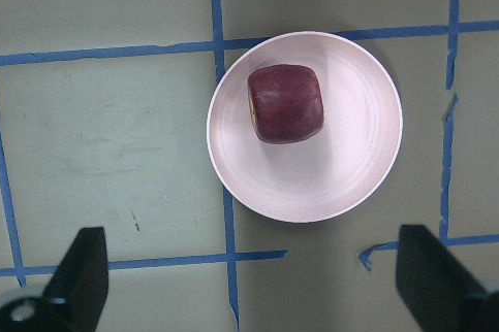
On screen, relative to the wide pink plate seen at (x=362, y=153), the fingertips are lower.
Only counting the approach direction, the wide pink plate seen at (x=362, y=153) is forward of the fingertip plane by 34.6 cm.
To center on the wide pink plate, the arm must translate right.
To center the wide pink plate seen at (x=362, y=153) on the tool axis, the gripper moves 13.4 cm to the right and 6.7 cm down.
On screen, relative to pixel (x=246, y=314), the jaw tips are higher.
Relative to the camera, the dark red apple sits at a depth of 42.3 cm.
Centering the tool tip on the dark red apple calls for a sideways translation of 4.5 cm to the right.
